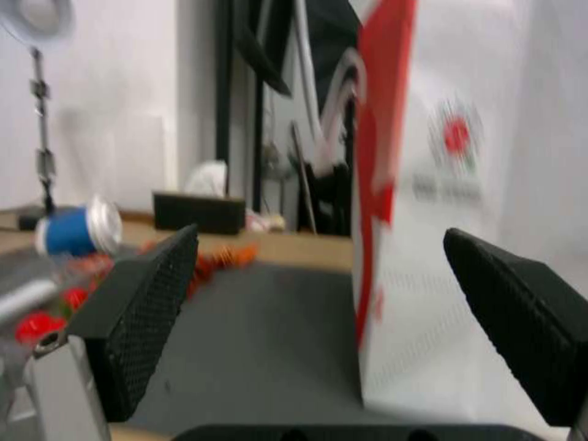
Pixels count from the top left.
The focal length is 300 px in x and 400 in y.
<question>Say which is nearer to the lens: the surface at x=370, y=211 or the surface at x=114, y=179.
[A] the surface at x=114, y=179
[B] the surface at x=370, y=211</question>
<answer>B</answer>
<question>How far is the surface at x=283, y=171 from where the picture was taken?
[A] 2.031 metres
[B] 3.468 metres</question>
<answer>A</answer>
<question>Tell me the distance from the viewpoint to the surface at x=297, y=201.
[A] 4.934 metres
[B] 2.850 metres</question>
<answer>B</answer>
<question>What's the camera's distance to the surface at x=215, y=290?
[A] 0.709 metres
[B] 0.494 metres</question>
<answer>B</answer>
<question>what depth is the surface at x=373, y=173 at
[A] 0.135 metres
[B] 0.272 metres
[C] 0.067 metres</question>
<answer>B</answer>
